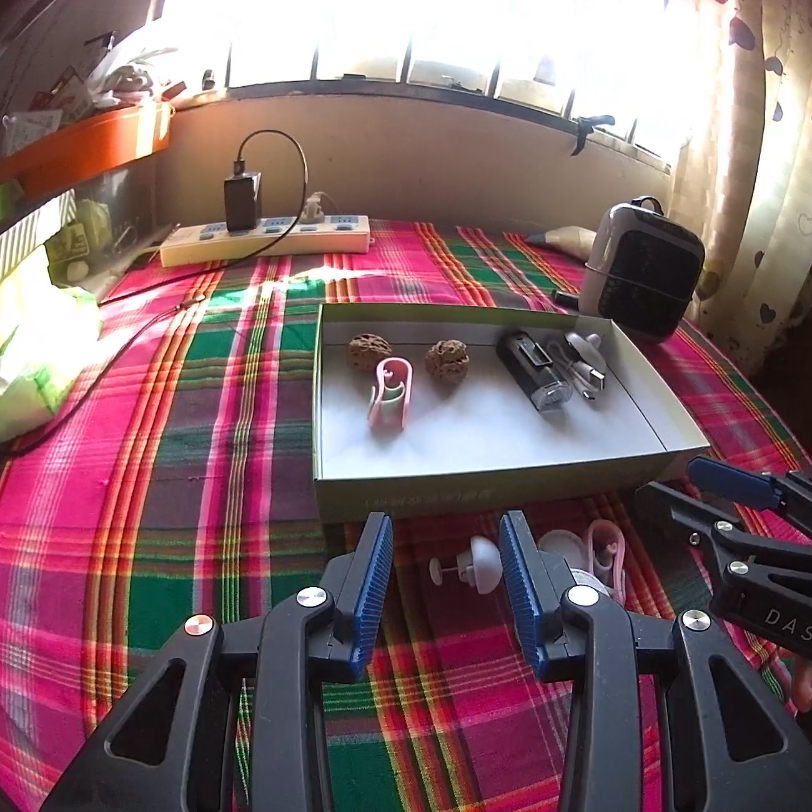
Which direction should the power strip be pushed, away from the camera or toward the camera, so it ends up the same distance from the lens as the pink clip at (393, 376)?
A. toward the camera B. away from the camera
A. toward the camera
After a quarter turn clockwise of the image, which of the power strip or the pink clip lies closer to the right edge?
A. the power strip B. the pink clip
A. the power strip
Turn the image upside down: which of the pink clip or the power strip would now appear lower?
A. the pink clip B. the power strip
B. the power strip
